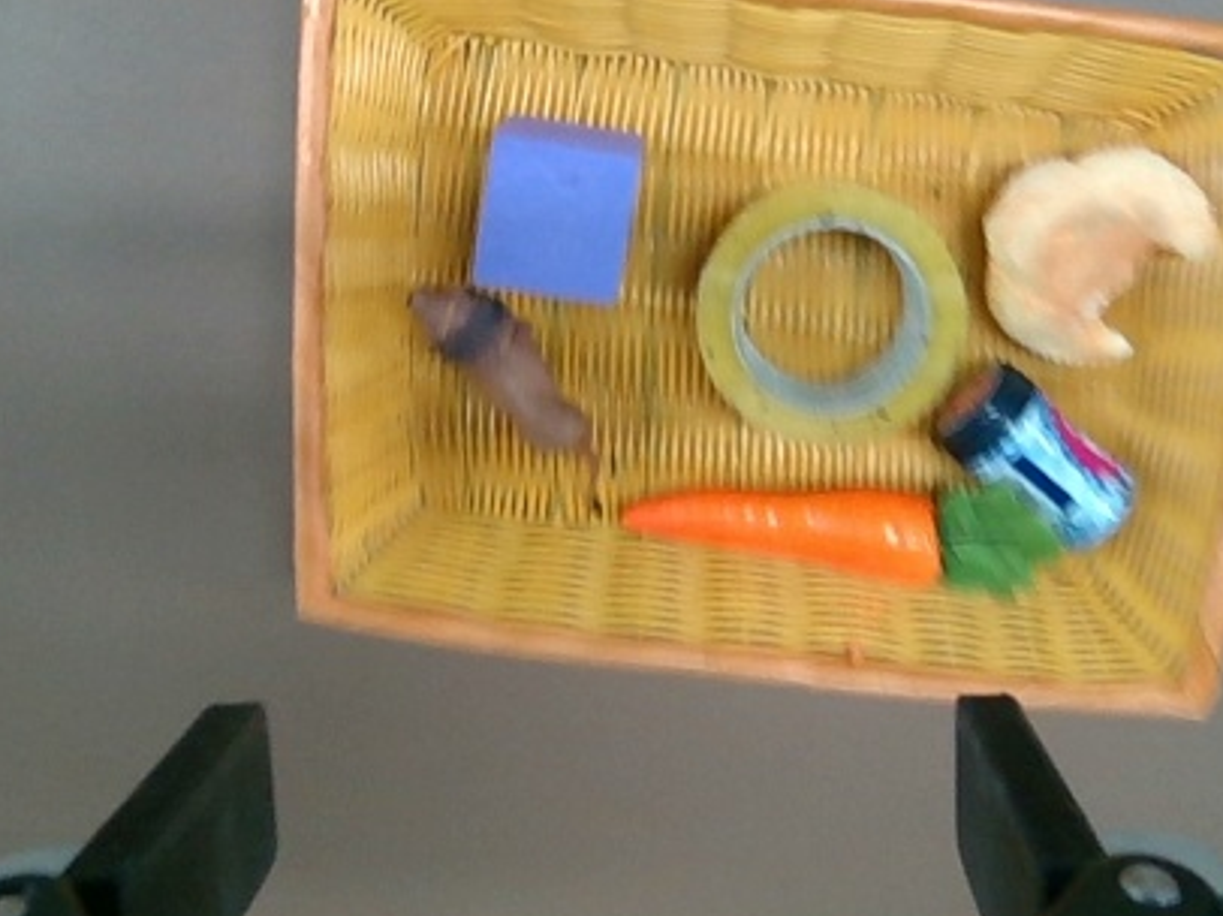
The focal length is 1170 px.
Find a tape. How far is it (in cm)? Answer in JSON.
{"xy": [899, 390], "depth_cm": 51.0}
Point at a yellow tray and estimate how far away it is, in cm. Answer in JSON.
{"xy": [441, 534], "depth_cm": 52.2}
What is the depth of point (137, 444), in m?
0.543
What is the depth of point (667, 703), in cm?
55.4
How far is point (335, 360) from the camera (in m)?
0.475
